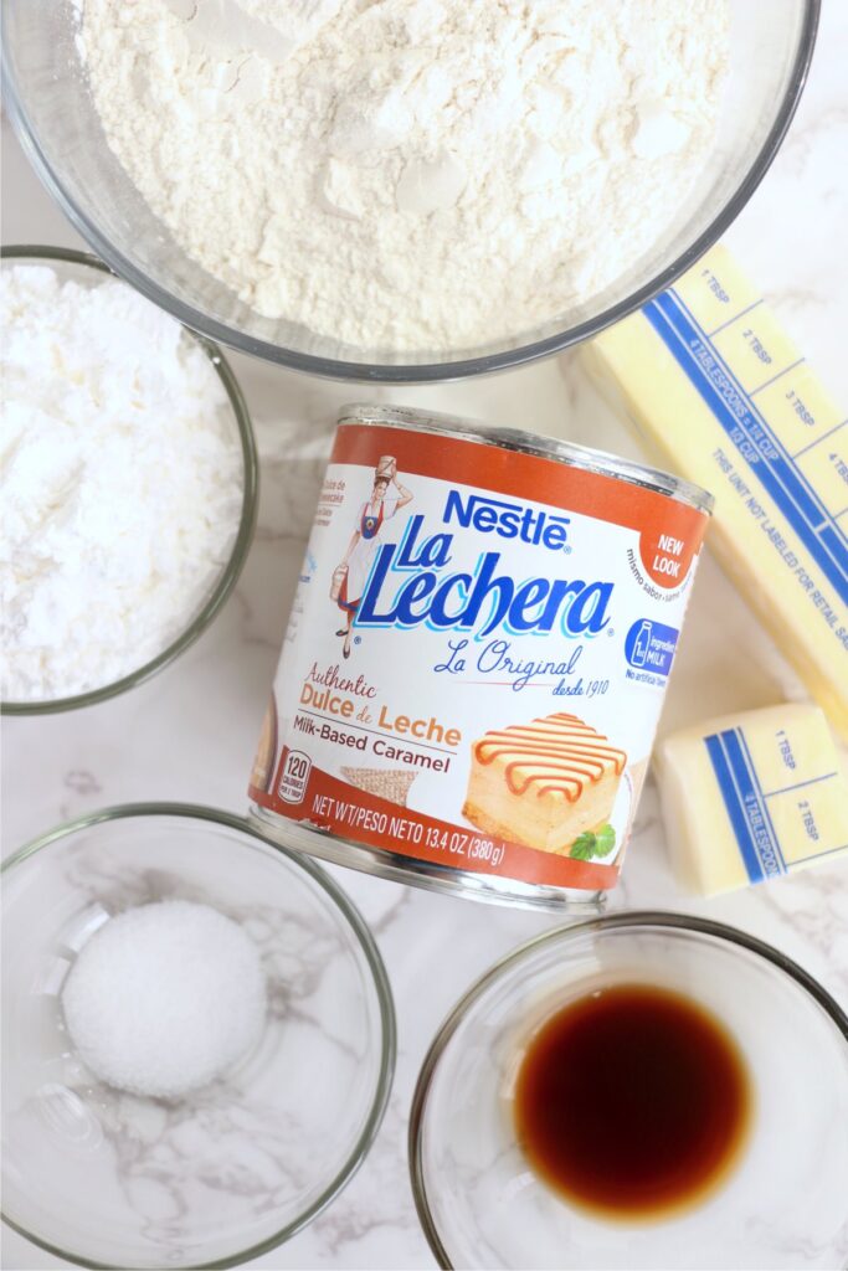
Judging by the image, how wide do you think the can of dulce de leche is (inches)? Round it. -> About 3 in, judging by the image.
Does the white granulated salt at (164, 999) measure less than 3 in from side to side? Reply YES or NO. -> YES.
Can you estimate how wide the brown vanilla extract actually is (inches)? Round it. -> Maybe 2 in.
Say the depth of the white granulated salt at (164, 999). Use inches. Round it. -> 14 in, roughly.
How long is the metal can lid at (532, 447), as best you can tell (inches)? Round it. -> I'd guess 3 in.
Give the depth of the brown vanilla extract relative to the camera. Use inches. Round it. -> Around 14 in.
